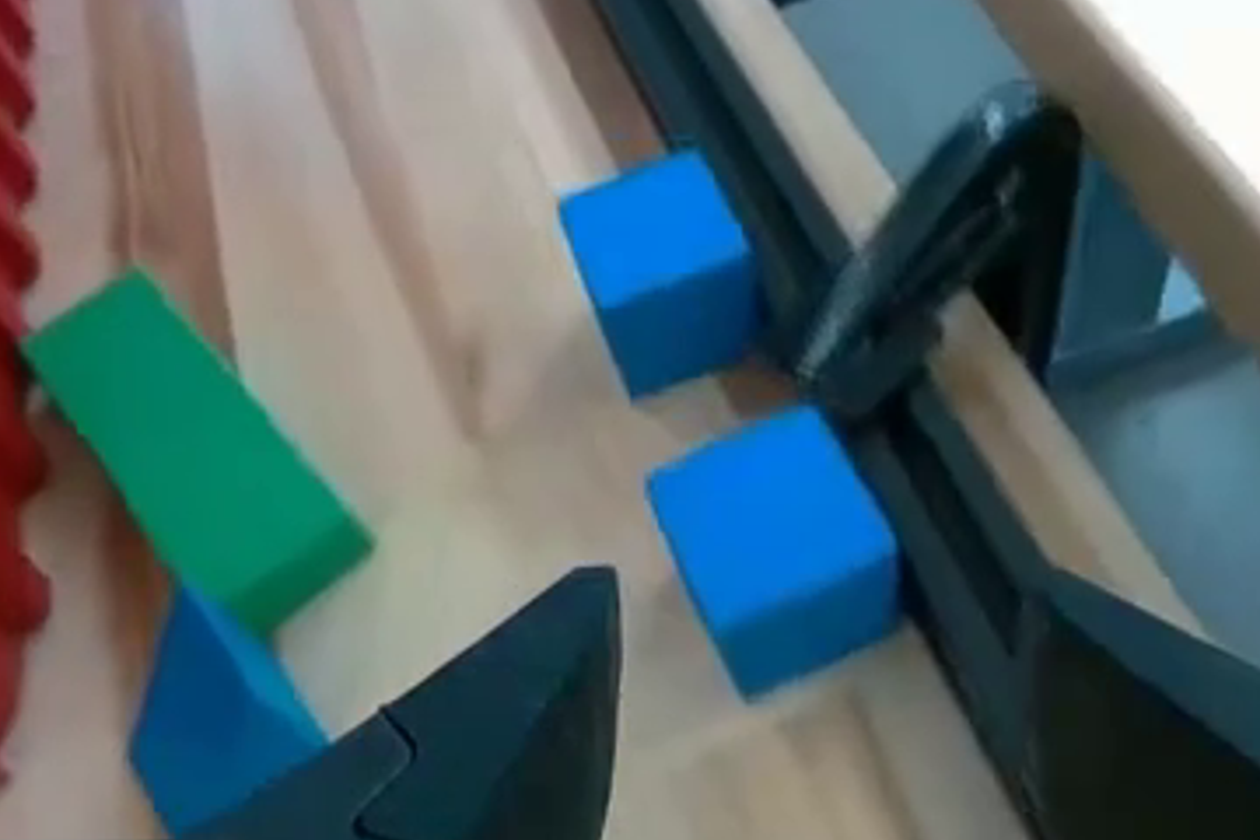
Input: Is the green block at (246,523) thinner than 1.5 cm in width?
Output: no
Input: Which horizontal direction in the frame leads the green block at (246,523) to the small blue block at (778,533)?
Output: right
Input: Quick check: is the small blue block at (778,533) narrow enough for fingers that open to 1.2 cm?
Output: no
